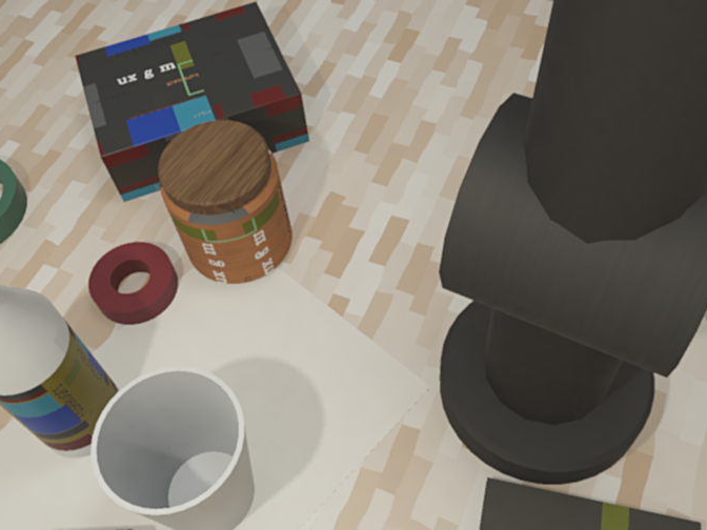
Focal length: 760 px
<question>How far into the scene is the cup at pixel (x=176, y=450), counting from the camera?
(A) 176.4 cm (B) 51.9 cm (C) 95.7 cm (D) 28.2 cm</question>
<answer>B</answer>
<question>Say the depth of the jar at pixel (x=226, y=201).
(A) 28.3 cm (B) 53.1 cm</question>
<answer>B</answer>
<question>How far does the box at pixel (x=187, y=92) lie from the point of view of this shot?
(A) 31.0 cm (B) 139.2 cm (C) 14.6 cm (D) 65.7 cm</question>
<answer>D</answer>
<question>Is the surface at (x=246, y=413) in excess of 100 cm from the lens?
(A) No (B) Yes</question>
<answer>A</answer>
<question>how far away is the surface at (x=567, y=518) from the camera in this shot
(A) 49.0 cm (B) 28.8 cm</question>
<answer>A</answer>
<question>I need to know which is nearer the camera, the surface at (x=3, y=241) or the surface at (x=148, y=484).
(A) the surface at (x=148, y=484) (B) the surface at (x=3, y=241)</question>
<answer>A</answer>
